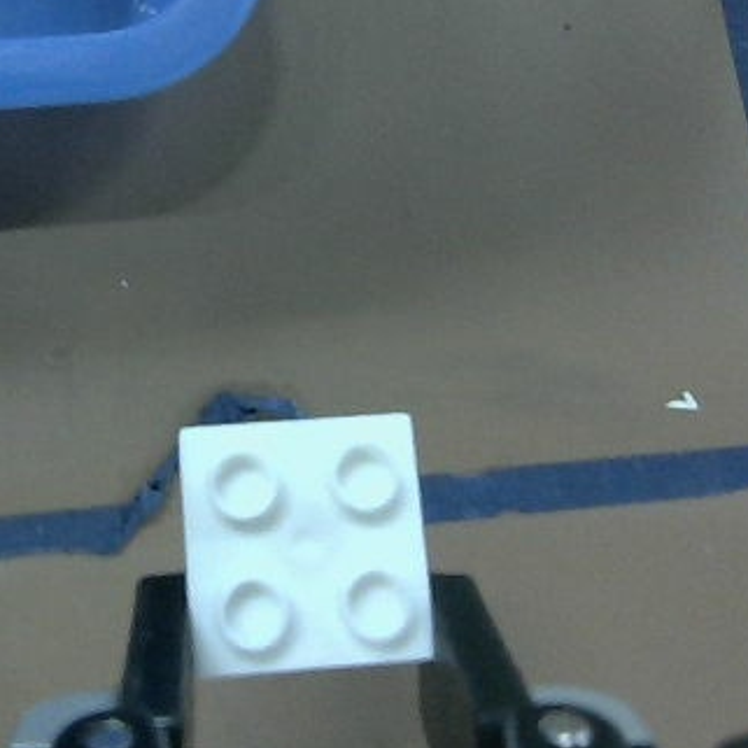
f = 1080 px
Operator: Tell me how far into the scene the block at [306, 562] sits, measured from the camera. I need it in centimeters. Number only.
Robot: 14.3
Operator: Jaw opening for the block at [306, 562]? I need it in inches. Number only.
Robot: 1.2
